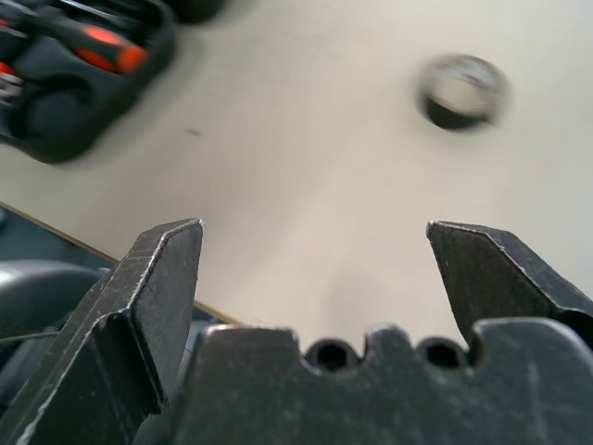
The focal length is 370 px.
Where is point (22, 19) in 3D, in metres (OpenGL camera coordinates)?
(-0.197, 0.147, -0.268)

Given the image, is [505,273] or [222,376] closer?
[222,376]

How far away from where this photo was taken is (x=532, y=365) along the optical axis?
48mm

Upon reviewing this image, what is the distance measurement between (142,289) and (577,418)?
63mm

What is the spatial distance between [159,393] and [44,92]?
0.836 ft

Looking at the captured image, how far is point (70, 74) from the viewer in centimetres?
24.2

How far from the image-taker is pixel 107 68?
25.0 cm

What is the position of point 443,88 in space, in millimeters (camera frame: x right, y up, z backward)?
(100, 88, -243)

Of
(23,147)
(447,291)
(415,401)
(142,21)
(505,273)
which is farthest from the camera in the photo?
(142,21)

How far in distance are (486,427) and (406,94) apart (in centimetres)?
24.5

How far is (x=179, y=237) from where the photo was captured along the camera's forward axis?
83 millimetres

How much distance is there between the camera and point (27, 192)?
23.3 centimetres

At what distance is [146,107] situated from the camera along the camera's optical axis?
0.259m

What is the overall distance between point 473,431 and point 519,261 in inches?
1.50

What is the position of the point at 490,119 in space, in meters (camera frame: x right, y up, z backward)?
(0.130, 0.067, -0.240)

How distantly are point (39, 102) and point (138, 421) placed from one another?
0.820ft

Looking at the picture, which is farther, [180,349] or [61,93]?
[61,93]

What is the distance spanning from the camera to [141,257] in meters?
0.071

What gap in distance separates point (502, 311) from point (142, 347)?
6.7cm

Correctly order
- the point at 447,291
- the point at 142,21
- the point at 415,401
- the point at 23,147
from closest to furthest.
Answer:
the point at 415,401
the point at 447,291
the point at 23,147
the point at 142,21

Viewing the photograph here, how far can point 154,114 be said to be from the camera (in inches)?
10.06

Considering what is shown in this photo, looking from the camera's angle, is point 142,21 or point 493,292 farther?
point 142,21

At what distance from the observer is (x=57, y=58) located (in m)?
0.246
